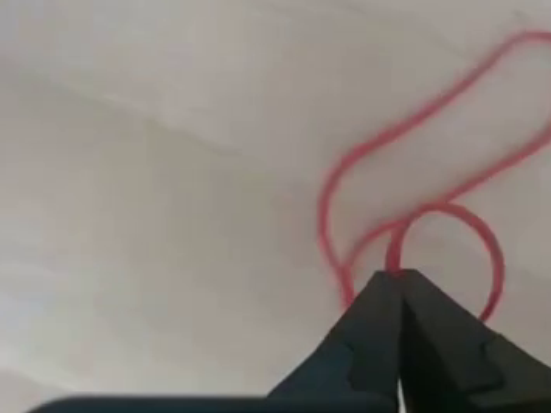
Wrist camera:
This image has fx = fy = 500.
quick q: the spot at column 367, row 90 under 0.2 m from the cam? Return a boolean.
True
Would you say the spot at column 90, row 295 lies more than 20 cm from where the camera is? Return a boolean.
False
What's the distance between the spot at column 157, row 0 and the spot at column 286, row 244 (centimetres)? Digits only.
7.1
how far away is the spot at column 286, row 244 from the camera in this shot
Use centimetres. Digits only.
14.4
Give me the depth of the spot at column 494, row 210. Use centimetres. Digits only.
13.3
